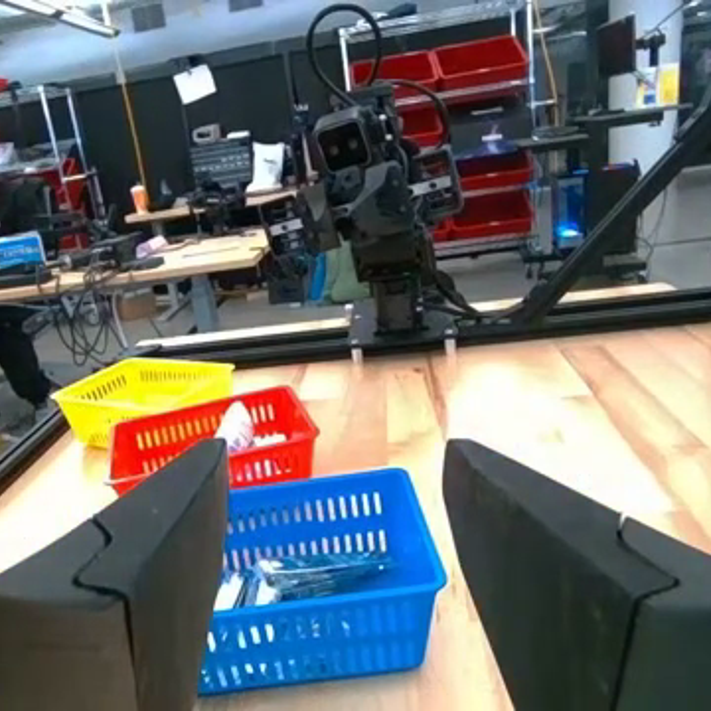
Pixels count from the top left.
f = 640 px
Report the distance the baskets at pixel x=316, y=575 lies ahead of the fingertips along the gripper's heading.
Answer: about 207 mm
